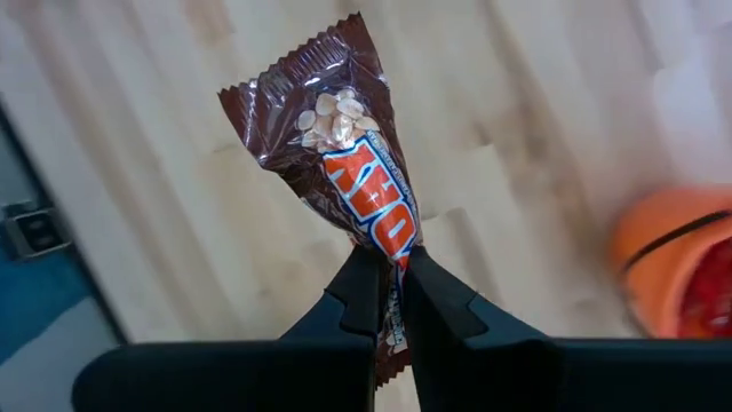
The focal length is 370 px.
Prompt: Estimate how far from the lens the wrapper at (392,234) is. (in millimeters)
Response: 96 millimeters

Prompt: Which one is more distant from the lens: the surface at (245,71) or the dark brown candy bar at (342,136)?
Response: the surface at (245,71)

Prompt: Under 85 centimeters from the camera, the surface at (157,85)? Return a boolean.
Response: true

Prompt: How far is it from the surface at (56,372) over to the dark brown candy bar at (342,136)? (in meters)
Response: 0.475 meters

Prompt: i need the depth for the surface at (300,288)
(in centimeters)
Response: 38.8 centimeters

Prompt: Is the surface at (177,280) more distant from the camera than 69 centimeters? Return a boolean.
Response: false

